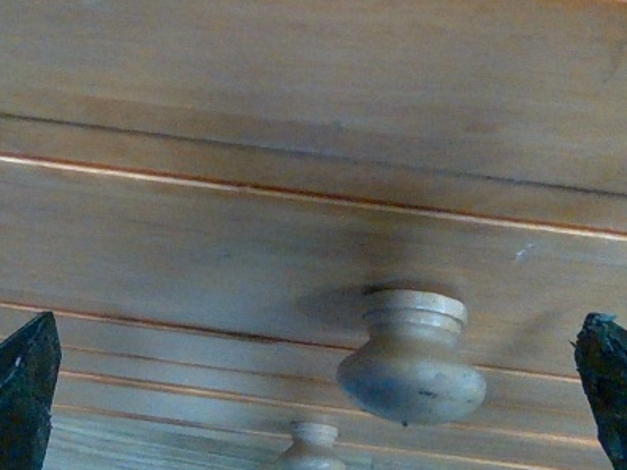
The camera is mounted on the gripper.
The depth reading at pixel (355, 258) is 9.6cm.
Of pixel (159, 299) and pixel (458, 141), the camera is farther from pixel (159, 299).
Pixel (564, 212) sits 8.3cm from the camera.
